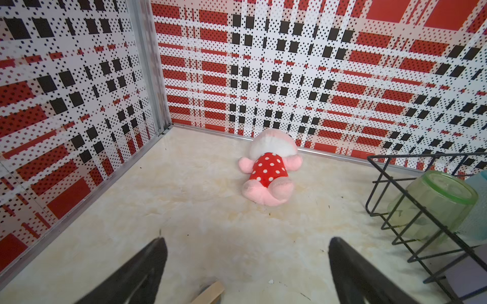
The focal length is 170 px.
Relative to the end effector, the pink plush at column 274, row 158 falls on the right.
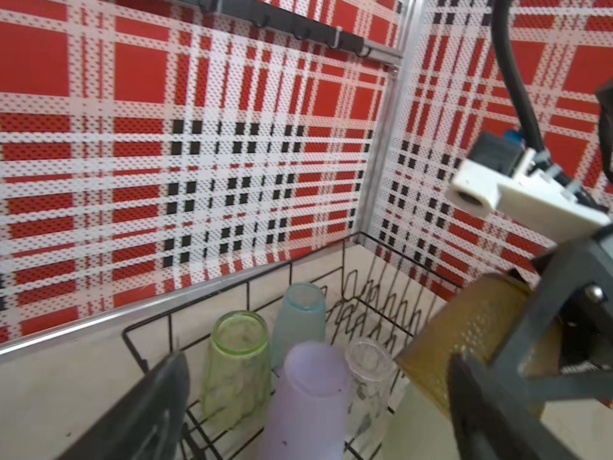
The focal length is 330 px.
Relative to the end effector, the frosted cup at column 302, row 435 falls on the left.
